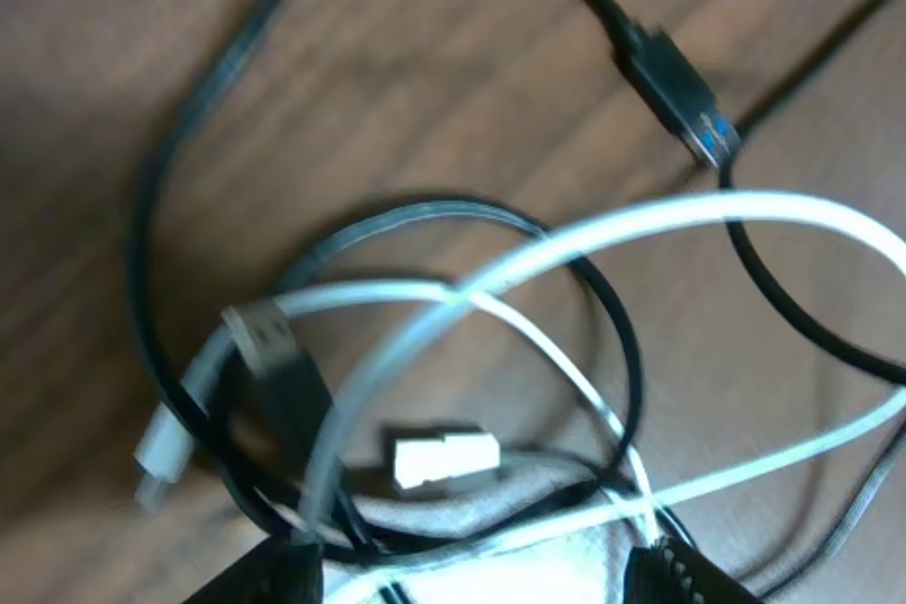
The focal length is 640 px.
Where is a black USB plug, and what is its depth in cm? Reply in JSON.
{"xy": [663, 78], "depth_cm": 17.5}
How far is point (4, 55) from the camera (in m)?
0.128
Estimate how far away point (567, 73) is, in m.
0.172
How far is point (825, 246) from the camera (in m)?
0.204
